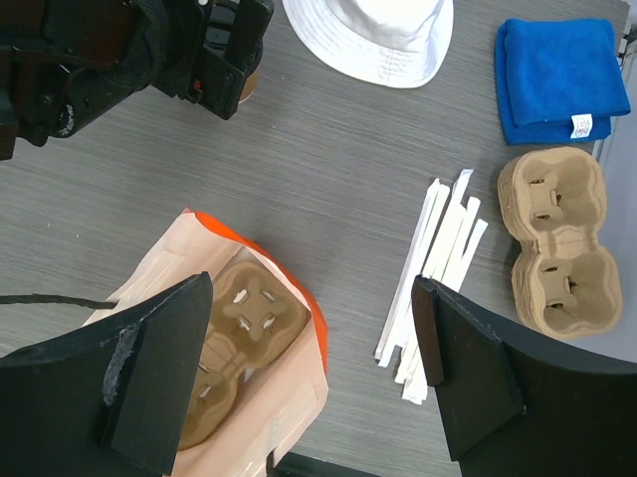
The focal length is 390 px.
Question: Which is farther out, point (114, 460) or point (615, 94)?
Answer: Comparing point (114, 460) with point (615, 94), the object at greater depth is point (615, 94).

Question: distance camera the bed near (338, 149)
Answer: I can't tell, because I don't see any bed.

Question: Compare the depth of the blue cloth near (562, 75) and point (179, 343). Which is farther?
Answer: Out of the blue cloth near (562, 75) and point (179, 343), the one further from the camera is the blue cloth near (562, 75).

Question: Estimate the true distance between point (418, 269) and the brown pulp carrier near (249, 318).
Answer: Going straight from point (418, 269) to the brown pulp carrier near (249, 318) covers 21.6 cm.

